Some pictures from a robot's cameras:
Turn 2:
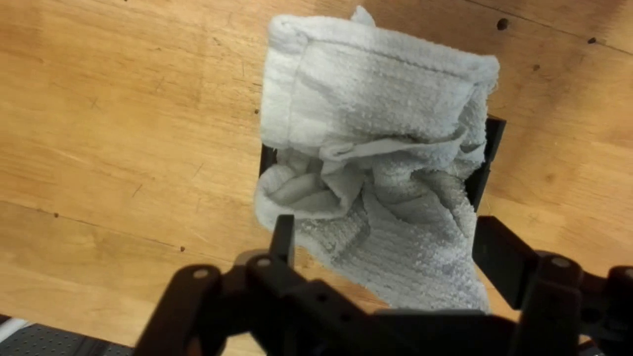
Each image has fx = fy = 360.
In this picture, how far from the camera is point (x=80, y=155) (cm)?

36

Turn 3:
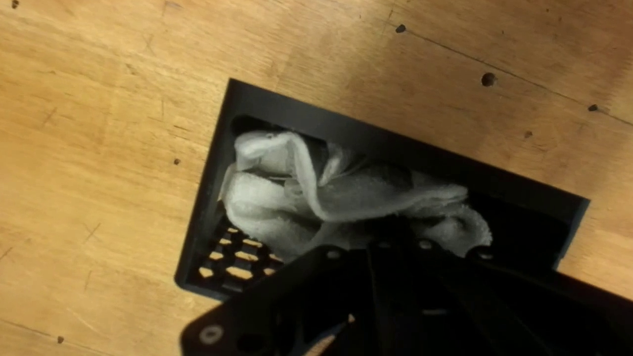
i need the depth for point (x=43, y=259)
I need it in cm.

27

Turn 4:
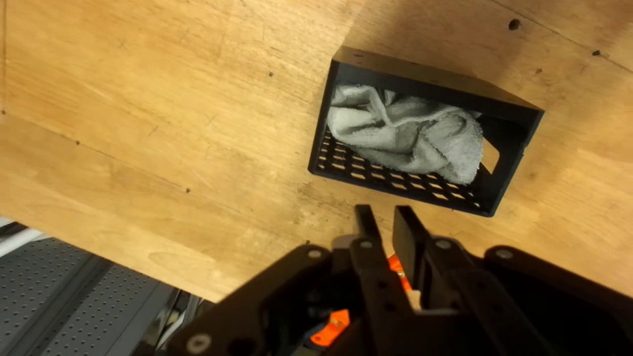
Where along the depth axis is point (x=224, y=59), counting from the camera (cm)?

36

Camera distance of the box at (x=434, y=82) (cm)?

22

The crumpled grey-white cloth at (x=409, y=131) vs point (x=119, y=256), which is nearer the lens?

crumpled grey-white cloth at (x=409, y=131)

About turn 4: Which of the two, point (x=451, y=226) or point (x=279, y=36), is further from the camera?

point (x=451, y=226)

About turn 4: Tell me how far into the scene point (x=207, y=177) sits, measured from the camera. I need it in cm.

42

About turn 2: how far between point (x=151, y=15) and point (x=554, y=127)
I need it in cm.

37

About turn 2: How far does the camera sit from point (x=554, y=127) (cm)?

33

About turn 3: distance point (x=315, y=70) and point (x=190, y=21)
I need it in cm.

9

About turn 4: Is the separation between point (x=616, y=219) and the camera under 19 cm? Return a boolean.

False

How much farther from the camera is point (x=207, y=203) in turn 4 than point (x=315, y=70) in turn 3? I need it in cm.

18

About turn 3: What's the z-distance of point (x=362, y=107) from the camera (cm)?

25

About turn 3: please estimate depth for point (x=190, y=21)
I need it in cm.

24

